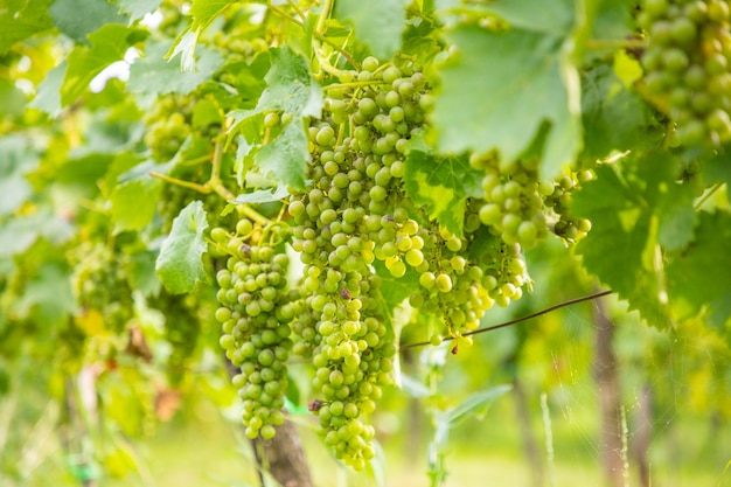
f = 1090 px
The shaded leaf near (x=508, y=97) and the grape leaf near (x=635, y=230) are 14 cm apart.
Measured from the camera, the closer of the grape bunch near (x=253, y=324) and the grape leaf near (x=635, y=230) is the grape leaf.
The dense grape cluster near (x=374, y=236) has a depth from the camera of 79 cm.
